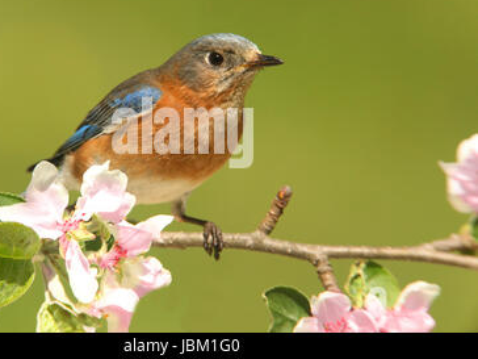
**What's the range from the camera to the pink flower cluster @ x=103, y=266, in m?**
0.357 m

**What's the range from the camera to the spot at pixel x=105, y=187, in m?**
0.348 m

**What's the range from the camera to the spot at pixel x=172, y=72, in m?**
0.520 m

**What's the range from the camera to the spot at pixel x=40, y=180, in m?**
0.343 m

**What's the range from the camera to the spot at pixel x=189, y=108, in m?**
0.499 m

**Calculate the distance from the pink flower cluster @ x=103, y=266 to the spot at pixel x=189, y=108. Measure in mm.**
159 mm

